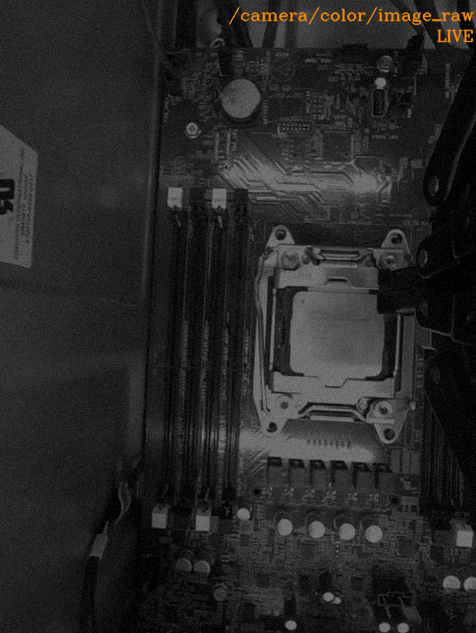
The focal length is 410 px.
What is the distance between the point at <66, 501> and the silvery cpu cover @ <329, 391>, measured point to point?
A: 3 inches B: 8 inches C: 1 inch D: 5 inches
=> D
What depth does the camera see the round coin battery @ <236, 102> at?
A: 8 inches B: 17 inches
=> A
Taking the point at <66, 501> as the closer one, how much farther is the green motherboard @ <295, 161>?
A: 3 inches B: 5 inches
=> A
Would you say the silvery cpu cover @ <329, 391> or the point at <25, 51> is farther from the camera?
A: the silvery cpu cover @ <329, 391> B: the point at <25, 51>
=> A
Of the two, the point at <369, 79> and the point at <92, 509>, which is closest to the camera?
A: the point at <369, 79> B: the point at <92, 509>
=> B
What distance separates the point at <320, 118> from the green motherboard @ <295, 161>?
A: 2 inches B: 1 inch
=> B
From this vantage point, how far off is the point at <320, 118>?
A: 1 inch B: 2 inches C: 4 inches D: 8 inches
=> D
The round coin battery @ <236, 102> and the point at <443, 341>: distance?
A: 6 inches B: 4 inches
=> A
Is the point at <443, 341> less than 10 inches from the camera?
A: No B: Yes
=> B
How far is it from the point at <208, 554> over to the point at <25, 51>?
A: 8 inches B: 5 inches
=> A
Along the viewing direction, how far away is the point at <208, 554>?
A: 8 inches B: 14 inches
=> A
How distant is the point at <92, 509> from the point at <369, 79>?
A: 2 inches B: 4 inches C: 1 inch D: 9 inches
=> D
